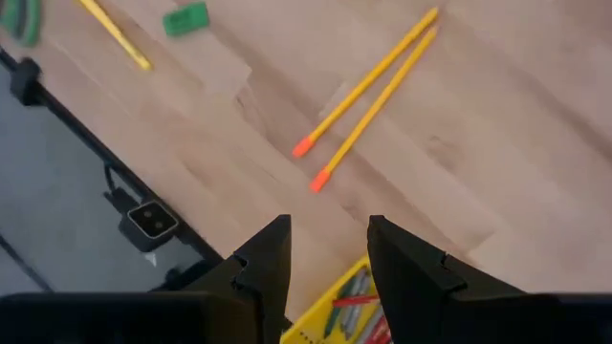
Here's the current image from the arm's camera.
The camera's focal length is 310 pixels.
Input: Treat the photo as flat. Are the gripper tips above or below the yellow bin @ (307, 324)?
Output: Above.
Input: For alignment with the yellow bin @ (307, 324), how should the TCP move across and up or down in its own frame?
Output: 0.006 metres to the left / 0.189 metres down.
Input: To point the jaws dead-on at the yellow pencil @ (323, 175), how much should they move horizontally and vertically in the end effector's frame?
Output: 0.009 metres to the right / 0.051 metres down.
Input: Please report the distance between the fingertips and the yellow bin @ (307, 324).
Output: 0.233 metres.
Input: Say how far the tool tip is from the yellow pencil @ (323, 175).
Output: 0.193 metres.
